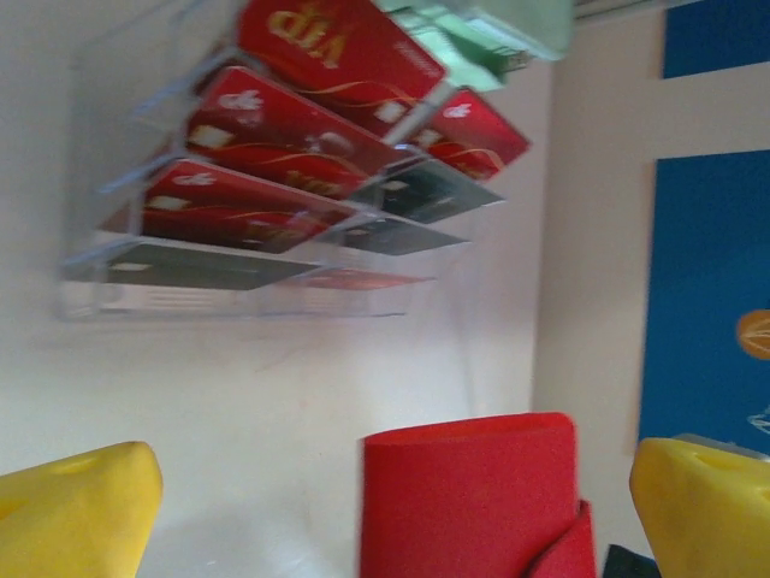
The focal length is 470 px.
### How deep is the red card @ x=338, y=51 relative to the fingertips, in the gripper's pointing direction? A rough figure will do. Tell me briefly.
Close to 0.10 m.

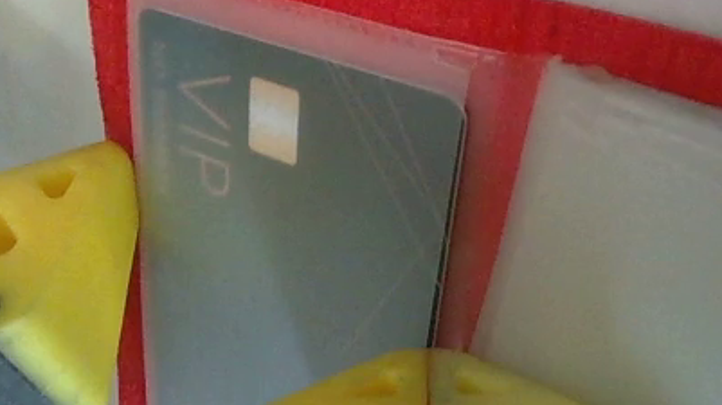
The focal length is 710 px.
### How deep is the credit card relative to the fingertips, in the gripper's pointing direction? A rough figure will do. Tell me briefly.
Close to 0.02 m.

